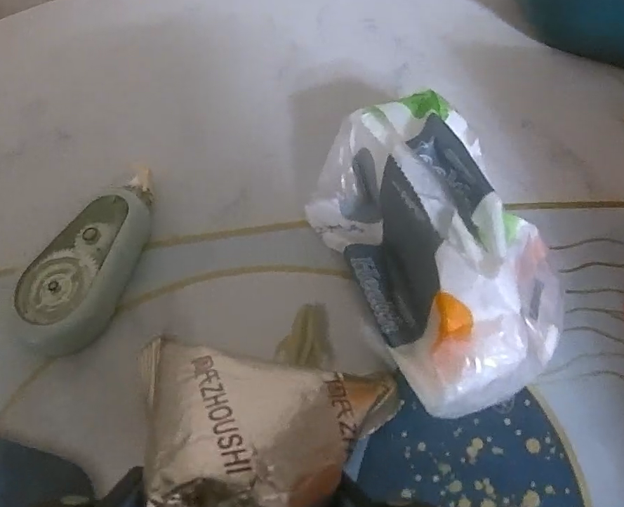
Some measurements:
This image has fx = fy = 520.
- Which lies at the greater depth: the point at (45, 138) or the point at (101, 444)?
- The point at (45, 138).
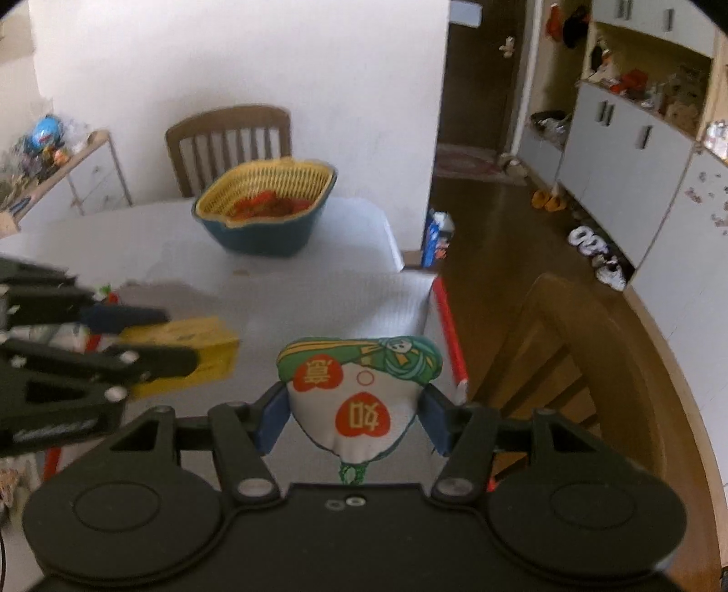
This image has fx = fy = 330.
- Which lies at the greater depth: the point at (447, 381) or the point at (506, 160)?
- The point at (506, 160).
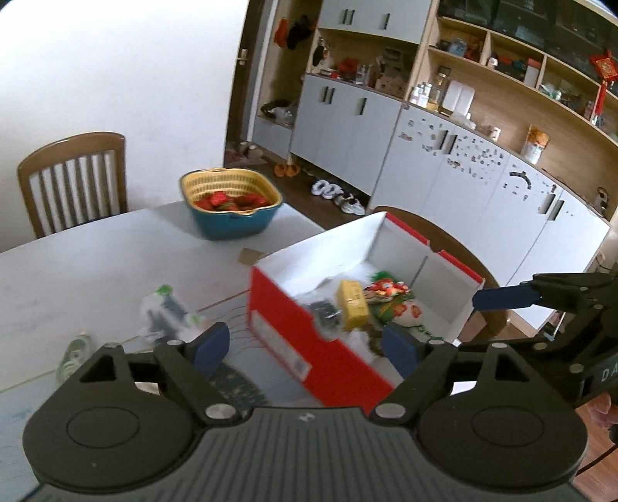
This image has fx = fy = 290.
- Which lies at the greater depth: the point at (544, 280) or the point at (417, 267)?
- The point at (417, 267).
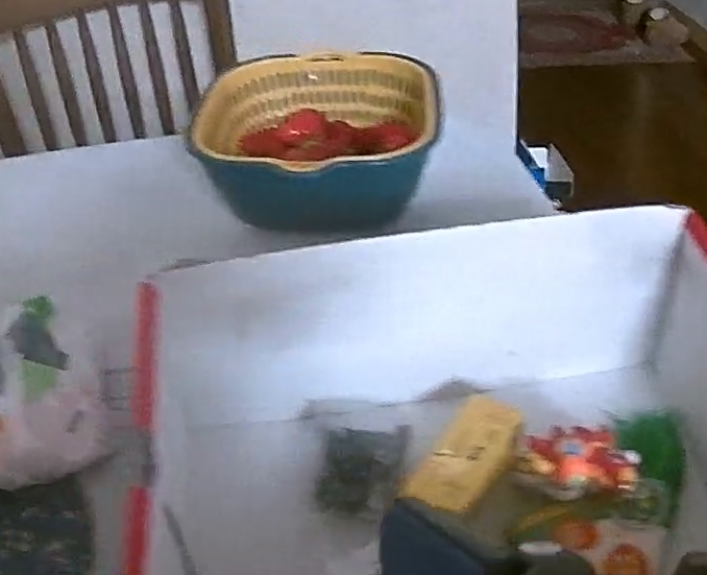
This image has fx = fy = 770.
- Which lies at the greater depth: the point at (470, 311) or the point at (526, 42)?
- The point at (526, 42).
